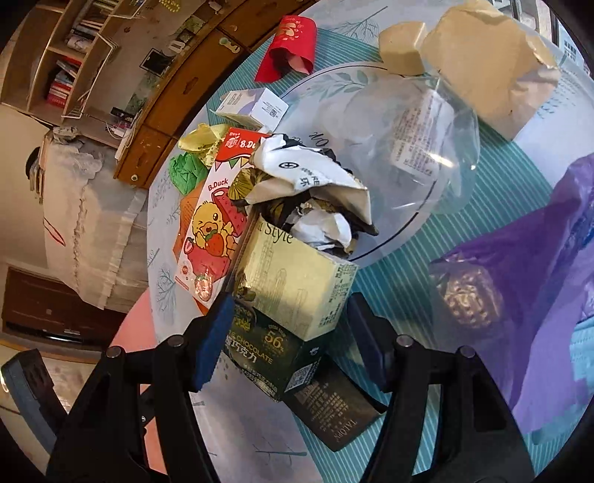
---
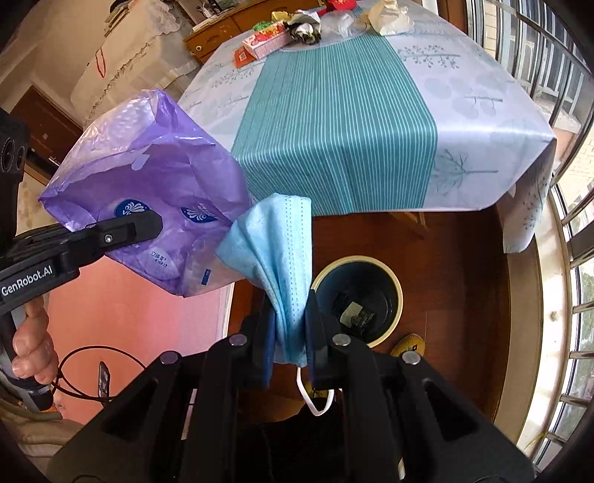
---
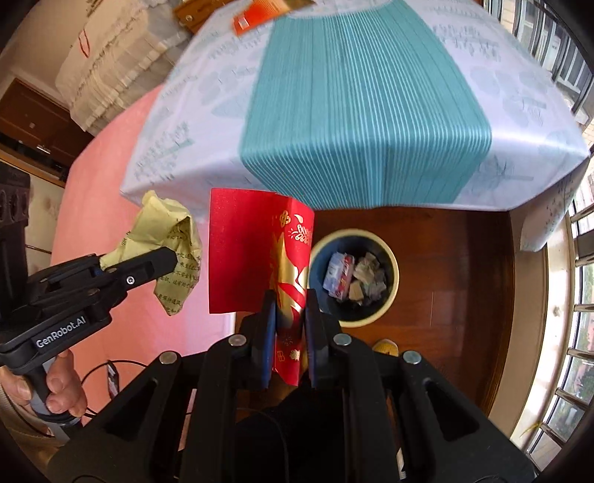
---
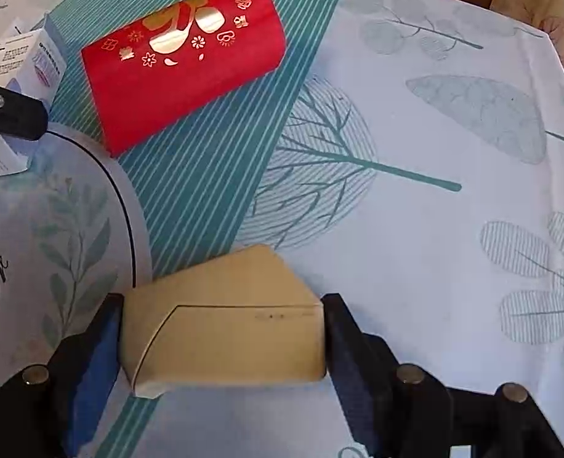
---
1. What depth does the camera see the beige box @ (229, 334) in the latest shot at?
Roughly 10.6 cm.
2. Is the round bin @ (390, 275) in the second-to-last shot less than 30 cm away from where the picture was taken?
No.
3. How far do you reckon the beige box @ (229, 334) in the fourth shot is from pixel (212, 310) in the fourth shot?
Roughly 0.9 cm.
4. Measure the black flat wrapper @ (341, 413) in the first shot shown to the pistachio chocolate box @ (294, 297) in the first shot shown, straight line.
Roughly 8.4 cm.
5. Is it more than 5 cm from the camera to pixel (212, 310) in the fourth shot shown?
Yes.
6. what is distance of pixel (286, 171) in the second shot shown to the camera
Roughly 25.4 cm.
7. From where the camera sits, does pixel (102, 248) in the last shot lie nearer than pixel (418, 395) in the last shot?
No.
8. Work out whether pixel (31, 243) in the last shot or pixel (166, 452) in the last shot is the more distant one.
Pixel (31, 243) in the last shot.
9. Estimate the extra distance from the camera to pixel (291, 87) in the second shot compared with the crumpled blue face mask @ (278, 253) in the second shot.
Roughly 16.1 cm.
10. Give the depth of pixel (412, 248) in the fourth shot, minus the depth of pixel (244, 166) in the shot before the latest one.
-6.3 cm.
